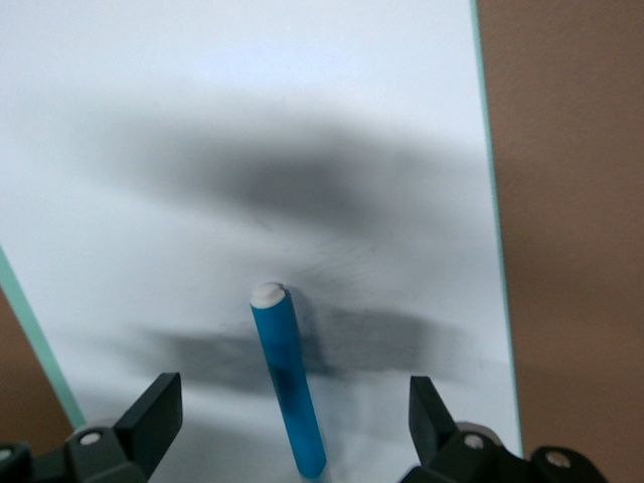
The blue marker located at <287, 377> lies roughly 12 millimeters from the fingertips.
